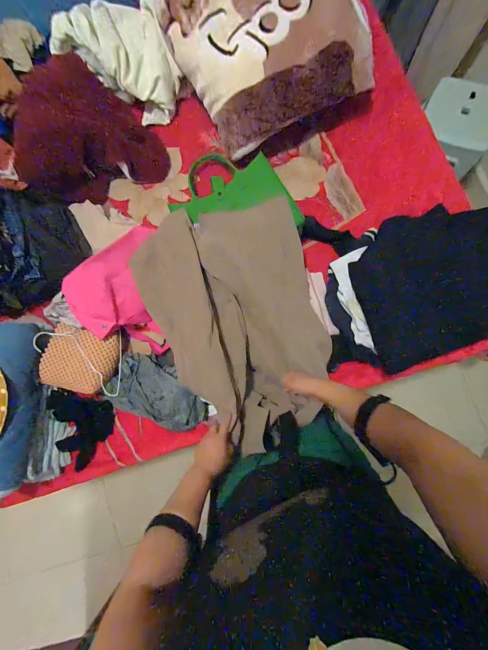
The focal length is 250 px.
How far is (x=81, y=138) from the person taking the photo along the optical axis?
0.854 metres

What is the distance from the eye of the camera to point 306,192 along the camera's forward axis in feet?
2.703

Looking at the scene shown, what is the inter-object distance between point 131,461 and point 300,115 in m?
1.137

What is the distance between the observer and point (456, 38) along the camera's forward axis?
0.885 metres

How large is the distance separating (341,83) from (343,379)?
81.9cm

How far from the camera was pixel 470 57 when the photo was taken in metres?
0.860

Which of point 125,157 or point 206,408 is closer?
point 206,408

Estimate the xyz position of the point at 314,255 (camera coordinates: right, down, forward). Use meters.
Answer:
(0.229, -0.220, 0.810)

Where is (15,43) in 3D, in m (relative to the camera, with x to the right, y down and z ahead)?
(-0.730, -0.903, 0.851)

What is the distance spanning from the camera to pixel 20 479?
2.294 feet

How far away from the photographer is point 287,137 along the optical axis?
79.4 centimetres

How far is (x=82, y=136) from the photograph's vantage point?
0.854 meters

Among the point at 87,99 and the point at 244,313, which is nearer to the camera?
the point at 244,313

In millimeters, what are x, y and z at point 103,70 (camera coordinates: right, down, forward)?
(-446, -813, 839)

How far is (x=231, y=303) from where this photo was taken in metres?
0.686

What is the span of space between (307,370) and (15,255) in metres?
0.912

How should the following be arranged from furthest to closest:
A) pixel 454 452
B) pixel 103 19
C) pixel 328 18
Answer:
pixel 103 19, pixel 328 18, pixel 454 452

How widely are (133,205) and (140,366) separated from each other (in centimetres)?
54.9

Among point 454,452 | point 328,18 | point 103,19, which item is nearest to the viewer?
point 454,452

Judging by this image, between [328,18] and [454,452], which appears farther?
[328,18]

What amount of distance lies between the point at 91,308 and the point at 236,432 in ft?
1.718

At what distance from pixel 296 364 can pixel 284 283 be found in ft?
0.731

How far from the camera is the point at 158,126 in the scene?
88.7 centimetres
